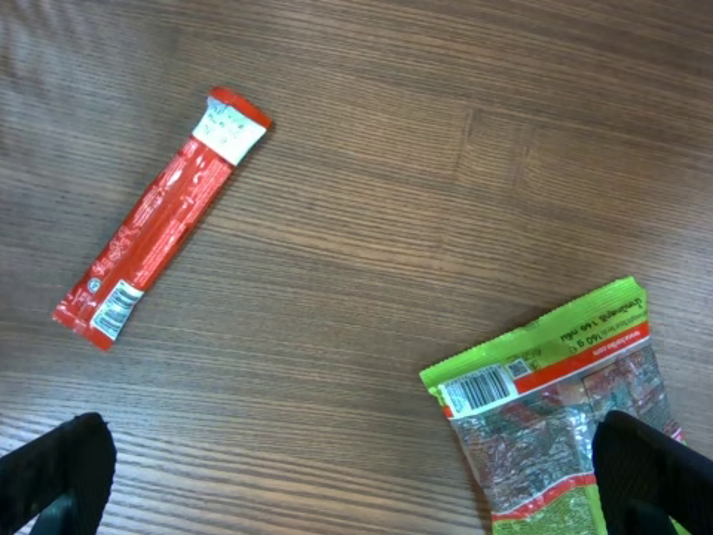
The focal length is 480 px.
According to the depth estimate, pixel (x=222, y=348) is 10.6 in from the camera.
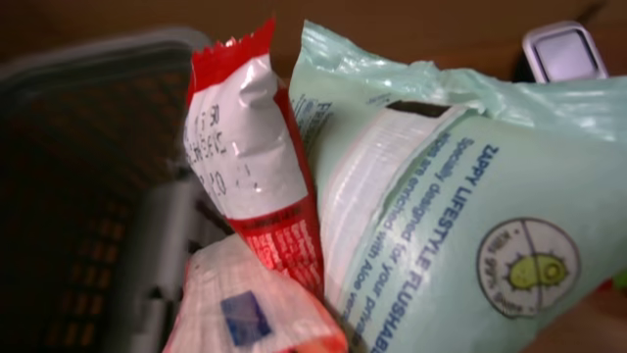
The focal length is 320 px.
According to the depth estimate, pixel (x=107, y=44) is 13.2 in from the camera.
